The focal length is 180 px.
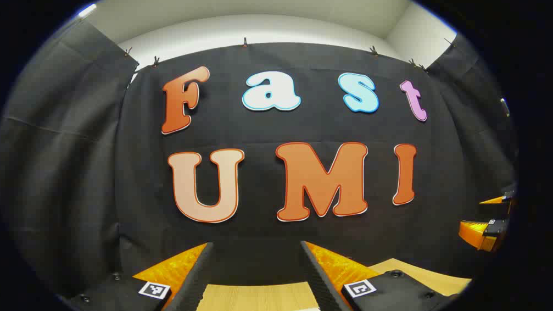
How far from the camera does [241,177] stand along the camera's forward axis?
0.592 meters

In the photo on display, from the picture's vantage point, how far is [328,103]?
654 mm

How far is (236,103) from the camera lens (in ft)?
2.135

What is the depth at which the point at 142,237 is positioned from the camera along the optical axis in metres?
0.502

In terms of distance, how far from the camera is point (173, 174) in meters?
0.578

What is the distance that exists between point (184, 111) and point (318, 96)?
0.545 meters

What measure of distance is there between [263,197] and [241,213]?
102mm

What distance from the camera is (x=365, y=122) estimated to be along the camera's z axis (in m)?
0.642

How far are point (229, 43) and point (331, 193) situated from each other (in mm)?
967

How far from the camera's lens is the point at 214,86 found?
2.140 ft

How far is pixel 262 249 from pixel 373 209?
460 millimetres

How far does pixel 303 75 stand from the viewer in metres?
0.671

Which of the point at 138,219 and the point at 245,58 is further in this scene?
the point at 245,58

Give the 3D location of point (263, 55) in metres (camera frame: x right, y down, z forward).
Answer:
(-0.044, -0.529, 0.695)

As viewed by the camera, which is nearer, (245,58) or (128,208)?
(128,208)

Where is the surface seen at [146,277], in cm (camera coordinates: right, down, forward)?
(-7.5, 8.1, 5.7)

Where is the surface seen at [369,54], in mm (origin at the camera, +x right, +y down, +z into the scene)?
(540, -644, 724)

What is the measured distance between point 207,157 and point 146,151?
29.0 centimetres

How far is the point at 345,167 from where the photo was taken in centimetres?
60.1

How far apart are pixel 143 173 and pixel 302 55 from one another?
0.921 meters
